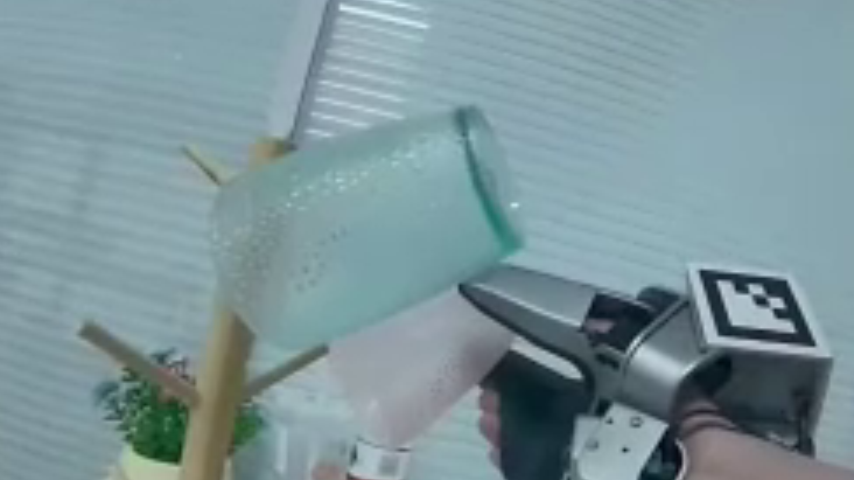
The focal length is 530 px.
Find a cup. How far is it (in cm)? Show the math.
Location: (362, 225)
Edges: (223, 282), (506, 169)
Apparent size = √((506 - 223)² + (282 - 169)²) = 305 px
Real size ≈ 10.7 cm
Depth = focal length × real size / apparent size = 530 × 10.7 / 305 = 18.6 cm
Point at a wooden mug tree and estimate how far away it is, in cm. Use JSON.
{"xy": [211, 397], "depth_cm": 22.9}
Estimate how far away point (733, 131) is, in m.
0.665
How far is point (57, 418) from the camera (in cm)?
60.5
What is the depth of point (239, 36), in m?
0.617
